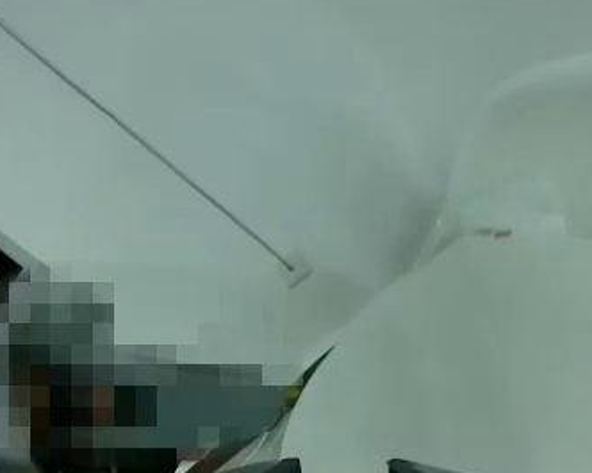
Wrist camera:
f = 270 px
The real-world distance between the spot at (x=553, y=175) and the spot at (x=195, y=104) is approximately 32.1 inches.
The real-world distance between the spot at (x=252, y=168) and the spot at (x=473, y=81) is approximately 24.9 inches.
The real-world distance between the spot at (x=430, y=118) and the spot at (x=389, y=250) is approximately 18.5 inches.
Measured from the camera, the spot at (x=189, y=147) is 29.8 inches away.
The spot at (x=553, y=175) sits 9.8 inches from the camera.
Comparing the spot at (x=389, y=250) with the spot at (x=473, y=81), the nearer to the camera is the spot at (x=473, y=81).
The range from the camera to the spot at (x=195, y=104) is 29.6 inches.
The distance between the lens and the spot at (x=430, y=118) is 31.7 inches.
